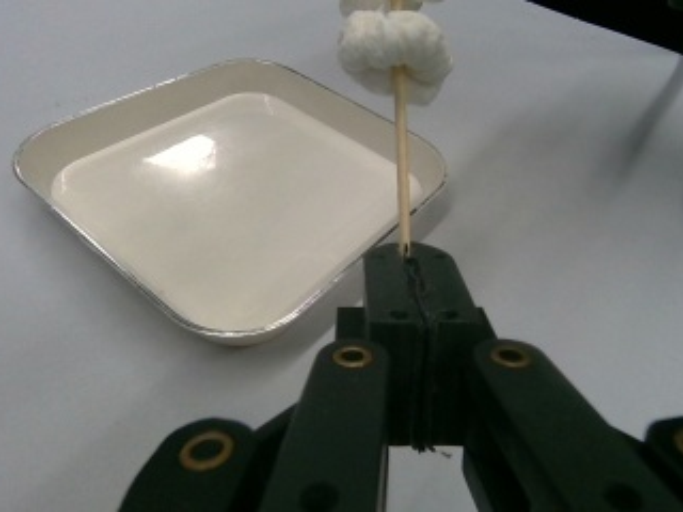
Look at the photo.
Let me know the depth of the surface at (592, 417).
I'd estimate 57 mm.
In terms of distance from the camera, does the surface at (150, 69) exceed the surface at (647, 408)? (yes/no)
Yes
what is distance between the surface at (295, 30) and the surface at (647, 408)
Best guess: 330 mm.
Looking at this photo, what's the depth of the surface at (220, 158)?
It's roughly 232 mm from the lens.
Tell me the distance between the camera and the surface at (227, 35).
It's roughly 332 mm from the lens.
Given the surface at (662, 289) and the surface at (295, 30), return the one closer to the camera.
The surface at (662, 289) sits closer.
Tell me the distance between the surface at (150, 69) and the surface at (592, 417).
Straight line: 306 mm.
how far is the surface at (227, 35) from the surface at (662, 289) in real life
It comes to 314 mm.
